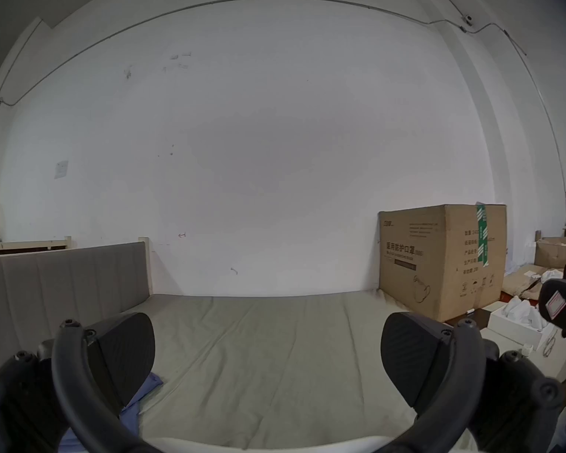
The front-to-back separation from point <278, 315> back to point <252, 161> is 0.30 meters.
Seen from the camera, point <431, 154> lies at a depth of 1.28 meters.
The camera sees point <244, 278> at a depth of 1.24 meters.
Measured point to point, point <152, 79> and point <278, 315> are 1.93 meters apart.
